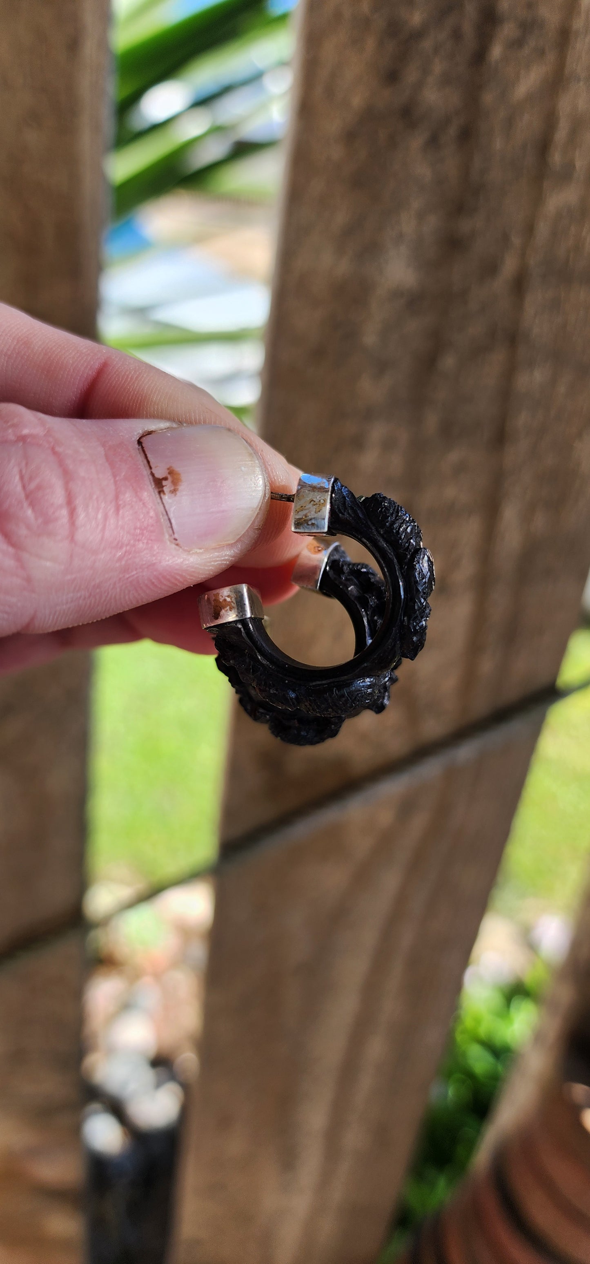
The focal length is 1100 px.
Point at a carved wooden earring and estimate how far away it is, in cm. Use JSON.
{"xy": [350, 586], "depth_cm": 13.4}
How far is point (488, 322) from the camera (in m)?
0.15
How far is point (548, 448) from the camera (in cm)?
16.6
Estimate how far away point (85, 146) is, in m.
0.14
